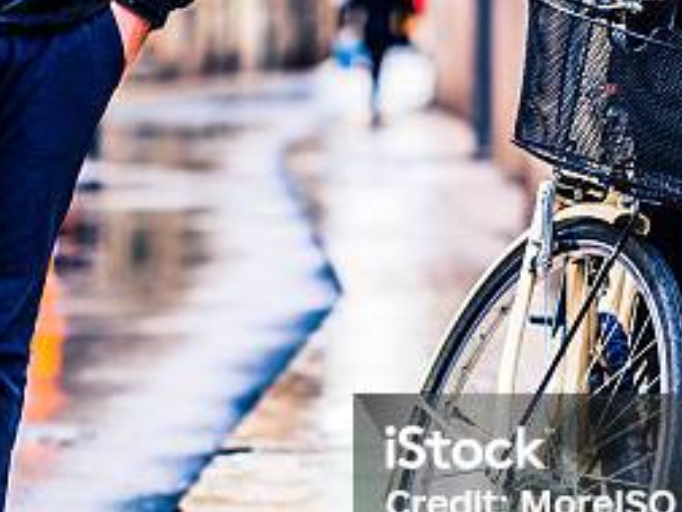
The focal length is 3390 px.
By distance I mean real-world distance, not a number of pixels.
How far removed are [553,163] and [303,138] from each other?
882 inches

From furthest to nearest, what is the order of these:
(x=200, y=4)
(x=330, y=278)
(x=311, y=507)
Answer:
(x=200, y=4), (x=330, y=278), (x=311, y=507)

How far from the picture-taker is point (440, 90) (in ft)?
115

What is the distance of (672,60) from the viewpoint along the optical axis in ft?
15.3

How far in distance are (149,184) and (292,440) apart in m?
12.0

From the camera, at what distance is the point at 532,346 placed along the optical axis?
499 centimetres

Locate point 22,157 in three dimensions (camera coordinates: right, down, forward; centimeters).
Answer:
(-51, -16, 540)

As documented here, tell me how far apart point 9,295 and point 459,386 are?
0.82 m

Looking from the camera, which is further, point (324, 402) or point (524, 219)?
point (524, 219)

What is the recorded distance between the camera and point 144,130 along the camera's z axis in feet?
96.2

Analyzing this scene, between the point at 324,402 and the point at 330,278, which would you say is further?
the point at 330,278

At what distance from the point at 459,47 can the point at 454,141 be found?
4.80 m

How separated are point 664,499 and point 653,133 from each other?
1.67ft

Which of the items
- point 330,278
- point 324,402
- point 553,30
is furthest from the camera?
point 330,278

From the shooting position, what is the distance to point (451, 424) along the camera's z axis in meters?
5.08

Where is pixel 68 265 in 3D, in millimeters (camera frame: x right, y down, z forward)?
(-1140, 39, 14161)

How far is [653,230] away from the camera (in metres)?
4.97

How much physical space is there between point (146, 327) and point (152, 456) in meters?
3.15

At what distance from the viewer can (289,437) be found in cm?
844

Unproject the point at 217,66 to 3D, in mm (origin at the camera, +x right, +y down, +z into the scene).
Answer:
(-2007, -3078, 54839)

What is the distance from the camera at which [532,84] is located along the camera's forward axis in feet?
16.0

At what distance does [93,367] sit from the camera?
10.4 meters

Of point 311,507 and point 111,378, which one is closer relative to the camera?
point 311,507
